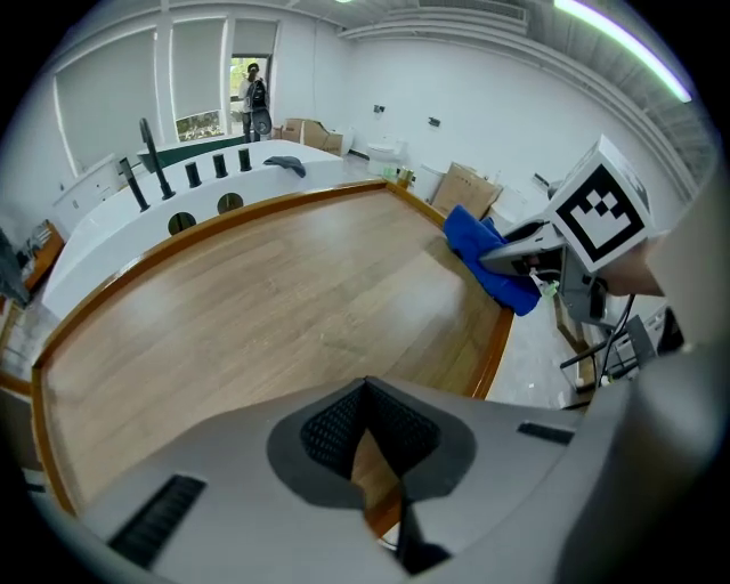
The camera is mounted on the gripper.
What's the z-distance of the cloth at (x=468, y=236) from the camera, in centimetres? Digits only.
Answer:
19.6
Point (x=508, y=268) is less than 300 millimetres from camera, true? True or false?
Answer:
True.
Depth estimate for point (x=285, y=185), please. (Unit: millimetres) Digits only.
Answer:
644
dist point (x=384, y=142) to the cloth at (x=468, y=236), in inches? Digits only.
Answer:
128.4
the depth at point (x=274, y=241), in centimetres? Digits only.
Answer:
16.2
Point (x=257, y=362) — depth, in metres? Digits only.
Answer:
0.104
